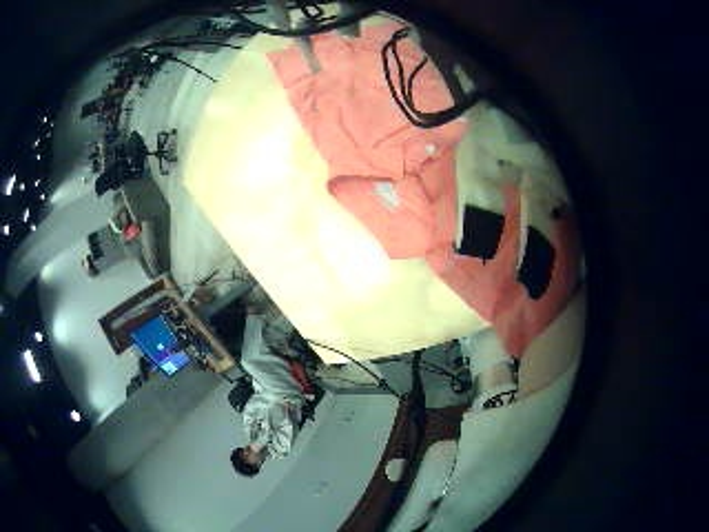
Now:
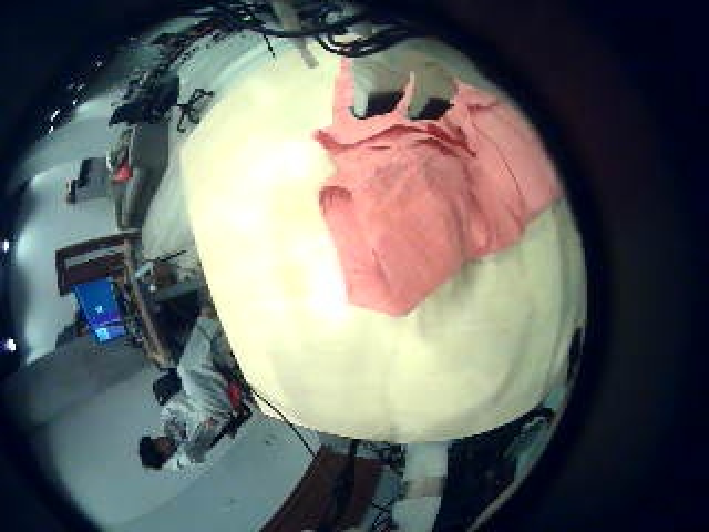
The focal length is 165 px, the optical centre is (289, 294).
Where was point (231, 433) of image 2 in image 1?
[311, 416]
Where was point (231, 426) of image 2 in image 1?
[309, 410]
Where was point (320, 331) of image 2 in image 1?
[337, 252]
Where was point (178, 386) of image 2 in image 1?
[251, 390]
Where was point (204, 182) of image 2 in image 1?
[216, 195]
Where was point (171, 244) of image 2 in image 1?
[203, 270]
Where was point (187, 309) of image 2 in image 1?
[238, 319]
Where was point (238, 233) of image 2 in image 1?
[255, 215]
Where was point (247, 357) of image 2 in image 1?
[296, 311]
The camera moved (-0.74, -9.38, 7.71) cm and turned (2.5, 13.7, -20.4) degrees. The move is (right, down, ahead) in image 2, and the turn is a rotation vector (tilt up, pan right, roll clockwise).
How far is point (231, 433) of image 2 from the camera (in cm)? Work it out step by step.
Match in image 1: (311, 416)
Lens distortion: too large to triangulate
Depth ≈ 97.2 cm
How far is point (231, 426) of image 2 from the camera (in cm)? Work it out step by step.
Match in image 1: (309, 410)
Lens distortion: too large to triangulate
Depth ≈ 100.6 cm
